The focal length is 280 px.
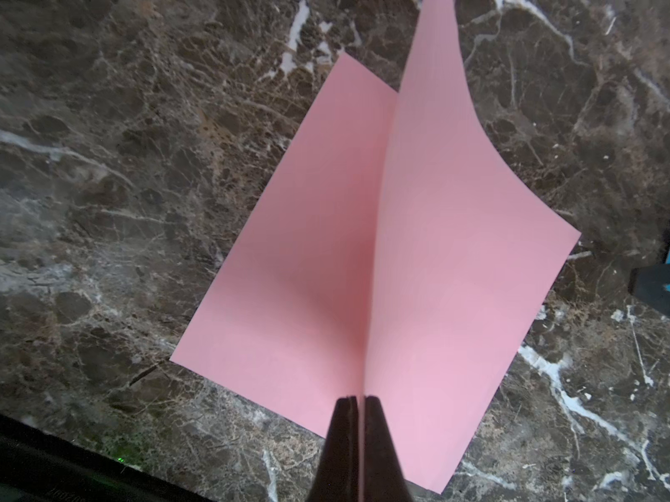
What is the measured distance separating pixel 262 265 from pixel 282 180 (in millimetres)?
47

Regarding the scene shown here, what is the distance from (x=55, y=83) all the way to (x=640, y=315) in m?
0.384

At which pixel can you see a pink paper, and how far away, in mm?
(459,260), 176 mm

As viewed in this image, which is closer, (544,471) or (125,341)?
(125,341)

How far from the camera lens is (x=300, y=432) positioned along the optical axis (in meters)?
0.172

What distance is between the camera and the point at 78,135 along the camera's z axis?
0.505ft

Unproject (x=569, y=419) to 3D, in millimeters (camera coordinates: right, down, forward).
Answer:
(167, 112, 187)

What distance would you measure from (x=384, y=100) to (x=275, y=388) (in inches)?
6.75

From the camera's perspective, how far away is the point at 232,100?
0.518 feet

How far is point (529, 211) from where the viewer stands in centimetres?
17.8

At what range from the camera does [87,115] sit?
15.4 cm

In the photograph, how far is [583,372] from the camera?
0.186 metres

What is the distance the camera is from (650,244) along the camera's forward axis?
185 millimetres

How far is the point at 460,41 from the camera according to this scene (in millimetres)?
166

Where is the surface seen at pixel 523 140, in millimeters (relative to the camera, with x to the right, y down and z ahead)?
(123, -68, 174)

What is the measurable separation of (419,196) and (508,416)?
0.152 metres

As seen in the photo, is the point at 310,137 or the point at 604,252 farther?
the point at 604,252
